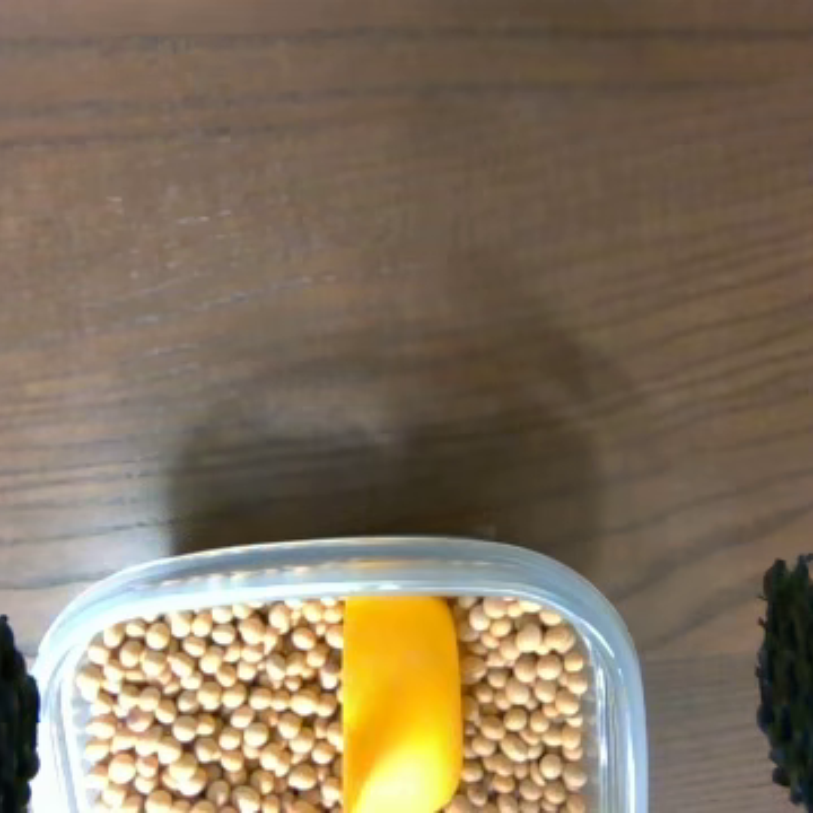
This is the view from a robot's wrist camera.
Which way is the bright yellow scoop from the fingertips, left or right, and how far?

0.9 cm to the right.

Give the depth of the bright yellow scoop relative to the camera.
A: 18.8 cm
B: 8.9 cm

A: 18.8 cm

